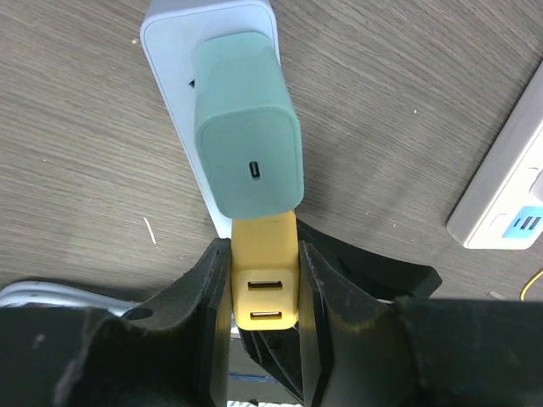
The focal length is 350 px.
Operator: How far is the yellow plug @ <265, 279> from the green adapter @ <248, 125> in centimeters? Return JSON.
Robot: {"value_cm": 6.0}
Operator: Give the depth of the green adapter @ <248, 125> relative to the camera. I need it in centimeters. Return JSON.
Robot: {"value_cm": 8.6}
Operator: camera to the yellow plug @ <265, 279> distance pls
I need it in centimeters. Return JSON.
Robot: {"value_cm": 12.4}
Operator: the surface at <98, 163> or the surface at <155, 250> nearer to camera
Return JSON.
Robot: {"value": "surface at <98, 163>"}
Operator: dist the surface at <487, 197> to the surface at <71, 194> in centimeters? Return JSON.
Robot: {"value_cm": 30.2}
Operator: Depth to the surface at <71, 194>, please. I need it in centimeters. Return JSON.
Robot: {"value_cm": 21.8}
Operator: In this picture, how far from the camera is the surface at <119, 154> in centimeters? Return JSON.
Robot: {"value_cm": 21.0}
